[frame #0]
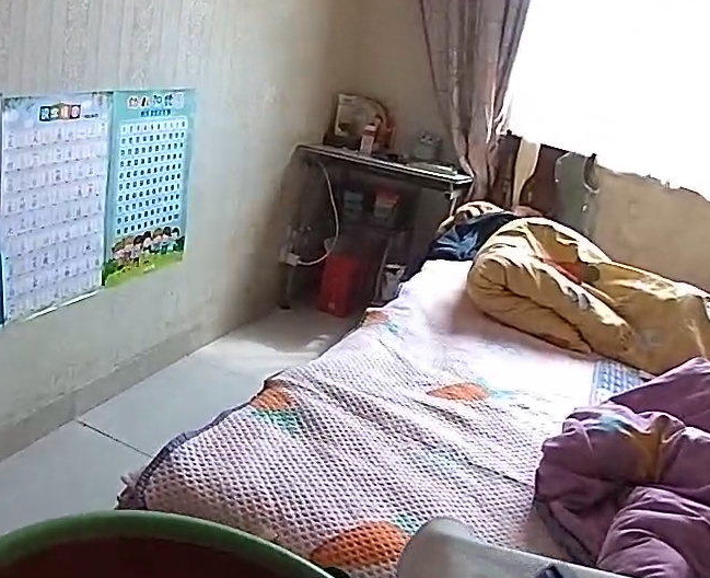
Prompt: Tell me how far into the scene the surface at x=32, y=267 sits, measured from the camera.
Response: About 1.61 m from the camera.

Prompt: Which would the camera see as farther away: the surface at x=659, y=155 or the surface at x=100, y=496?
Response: Looks like the surface at x=659, y=155.

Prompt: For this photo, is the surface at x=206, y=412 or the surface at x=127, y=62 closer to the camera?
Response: Closer: the surface at x=127, y=62

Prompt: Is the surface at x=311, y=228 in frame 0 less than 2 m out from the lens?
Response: no

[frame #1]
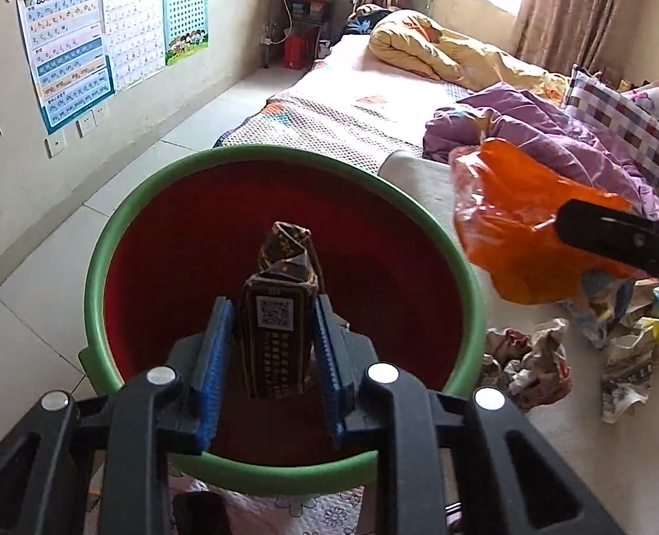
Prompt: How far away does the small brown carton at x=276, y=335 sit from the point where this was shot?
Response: The camera is 0.12 m from the small brown carton at x=276, y=335.

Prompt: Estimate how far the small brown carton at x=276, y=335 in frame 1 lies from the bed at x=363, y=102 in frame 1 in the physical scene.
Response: Roughly 1.30 m.

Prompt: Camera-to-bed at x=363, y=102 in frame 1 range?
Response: About 1.24 m.

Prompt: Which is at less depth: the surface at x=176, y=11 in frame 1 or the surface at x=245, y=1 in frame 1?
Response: The surface at x=176, y=11 in frame 1, I think.

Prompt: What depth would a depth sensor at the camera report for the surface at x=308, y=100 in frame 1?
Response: 1.14 m or so.

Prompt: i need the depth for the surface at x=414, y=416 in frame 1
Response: The camera is 0.07 m from the surface at x=414, y=416 in frame 1.

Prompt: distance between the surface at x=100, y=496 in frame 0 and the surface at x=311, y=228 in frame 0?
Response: 1.74 m

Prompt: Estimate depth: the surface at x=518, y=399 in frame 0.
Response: It's 1.46 m away.

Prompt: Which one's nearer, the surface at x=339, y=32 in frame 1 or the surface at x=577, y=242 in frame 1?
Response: The surface at x=577, y=242 in frame 1 is the nearer one.

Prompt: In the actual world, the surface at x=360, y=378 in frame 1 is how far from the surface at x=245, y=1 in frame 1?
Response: That's roughly 2.60 m.

